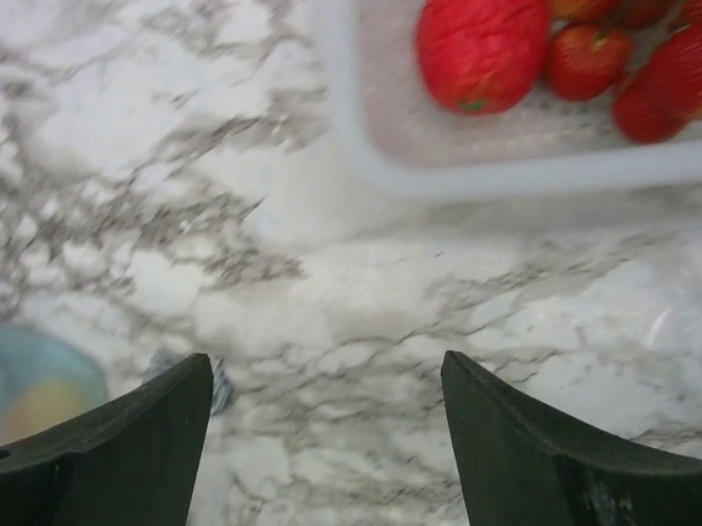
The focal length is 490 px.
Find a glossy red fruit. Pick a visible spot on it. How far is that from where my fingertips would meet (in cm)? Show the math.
Where the fingertips would meet: at (326, 364), depth: about 14.9 cm
Glossy red fruit: at (482, 48), depth: about 21.7 cm
Forward = object depth - fingertip depth = 21.7 - 14.9 = 6.8 cm
Right of the fingertips: about 6.7 cm
Down from the fingertips: about -13.3 cm
Total distance = sqrt(forward^2 + right^2 + down^2) = sqrt(6.8^2 + 6.7^2 + (-13.3)^2) = 16.4 cm
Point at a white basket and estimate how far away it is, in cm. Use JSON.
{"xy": [545, 147], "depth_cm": 26.7}
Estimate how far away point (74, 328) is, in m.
0.340
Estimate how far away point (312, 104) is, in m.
0.304
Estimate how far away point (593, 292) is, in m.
0.260
